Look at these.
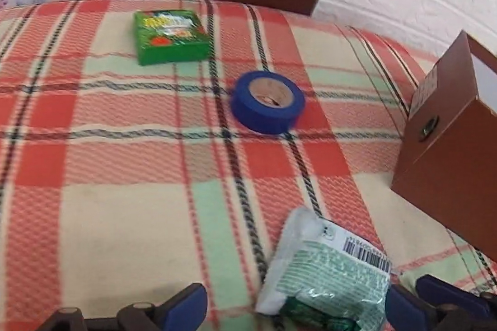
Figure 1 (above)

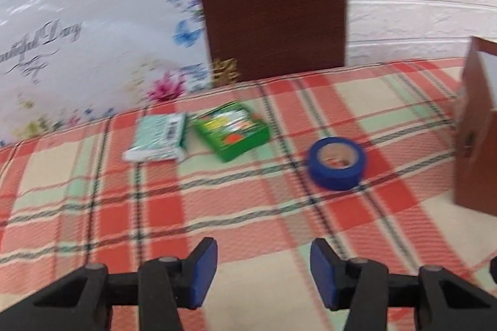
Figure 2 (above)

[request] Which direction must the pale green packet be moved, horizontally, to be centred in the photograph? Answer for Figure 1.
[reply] left
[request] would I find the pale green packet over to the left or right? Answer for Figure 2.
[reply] left
